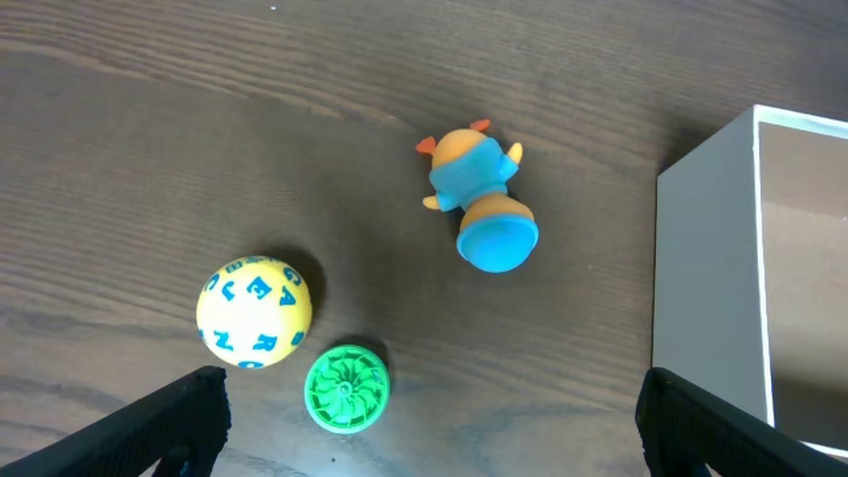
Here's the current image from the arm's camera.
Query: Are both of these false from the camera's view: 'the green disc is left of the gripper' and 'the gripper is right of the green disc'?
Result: no
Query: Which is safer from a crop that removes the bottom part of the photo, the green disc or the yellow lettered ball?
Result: the yellow lettered ball
